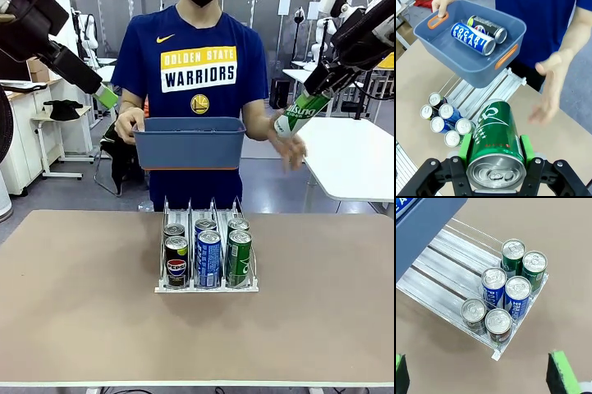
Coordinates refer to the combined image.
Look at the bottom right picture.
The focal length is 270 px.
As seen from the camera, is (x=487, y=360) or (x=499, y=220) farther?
(x=499, y=220)

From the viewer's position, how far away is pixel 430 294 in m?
0.668

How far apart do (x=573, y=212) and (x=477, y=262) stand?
341 mm

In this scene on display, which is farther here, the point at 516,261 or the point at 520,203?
the point at 520,203

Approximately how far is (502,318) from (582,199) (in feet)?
1.693

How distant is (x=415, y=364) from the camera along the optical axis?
23.82 inches

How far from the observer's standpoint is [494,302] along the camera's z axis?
0.571 metres

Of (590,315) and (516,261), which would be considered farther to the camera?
(590,315)

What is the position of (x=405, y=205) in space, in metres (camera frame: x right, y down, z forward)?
(-0.168, -0.170, 0.461)

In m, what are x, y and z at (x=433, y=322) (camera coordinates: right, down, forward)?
(-0.149, 0.067, 0.644)

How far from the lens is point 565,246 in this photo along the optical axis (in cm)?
71.6

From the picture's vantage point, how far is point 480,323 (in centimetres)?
53.1

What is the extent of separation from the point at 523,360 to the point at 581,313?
187mm

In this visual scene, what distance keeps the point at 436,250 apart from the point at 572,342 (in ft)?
1.435

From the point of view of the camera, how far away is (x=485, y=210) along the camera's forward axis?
772mm

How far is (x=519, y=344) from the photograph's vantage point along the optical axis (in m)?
0.620

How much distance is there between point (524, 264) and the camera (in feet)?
1.767

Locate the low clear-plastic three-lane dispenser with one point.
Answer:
[435, 268]
